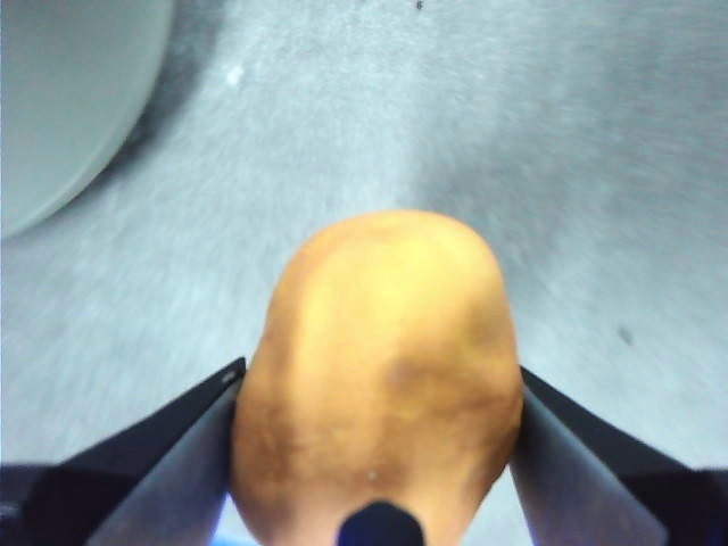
I'd like the distance from the camera to point 569,497. In cm, please. Round it. Just the number.
Answer:
9
I'd like the distance from the camera to point 458,337. In cm, please. Round it. Just the number.
Answer:
9
I'd like the distance from the camera to point 497,283. In cm, please. Round it. Just the number.
Answer:
11
I'd like the distance from the camera to point 504,272. In cm, please. Round it. Just the number.
Answer:
22
I'd like the distance from the camera to point 667,55. In cm, please. Round it. Just the number.
Answer:
21
